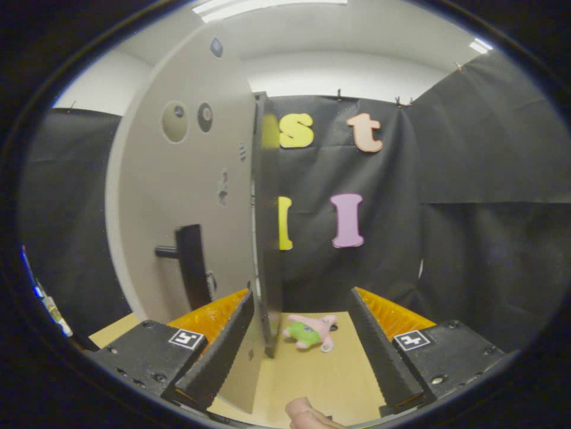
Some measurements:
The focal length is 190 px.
**Camera-to-surface at column 383, row 291 range, in meters? Use a full sentence.**
The camera is 0.924 m from the surface at column 383, row 291.

**whats closer to the camera the surface at column 296, row 357 or the surface at column 303, row 285
Tell me briefly.**
The surface at column 296, row 357 is closer.

**Distance of the surface at column 457, row 208 from the lens, in meters? Tell me briefly.**
Looks like 0.633 m.

**I want the one farther from the camera, the surface at column 333, row 266 or the surface at column 248, row 155. Tell me briefly.**
The surface at column 333, row 266, it's more distant.

**need distance the surface at column 347, row 229 to the surface at column 296, row 357
(in meters) Tell me briefly.**
0.717 m or so.

**If you measured straight from the surface at column 303, row 285 to the surface at column 457, row 208 with a ruler, what would you get, in meters? Tell me briefly.**
roughly 0.901 m

